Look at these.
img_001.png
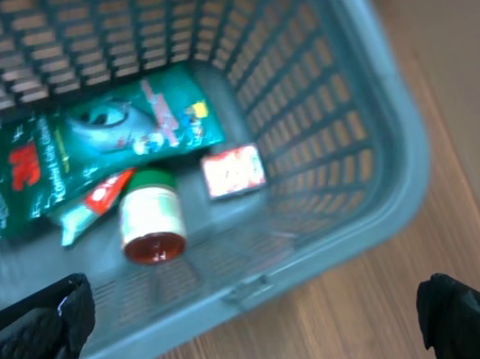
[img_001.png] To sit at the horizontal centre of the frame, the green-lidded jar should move right.
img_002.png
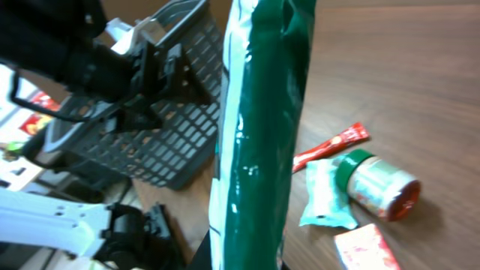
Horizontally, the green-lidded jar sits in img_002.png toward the right.
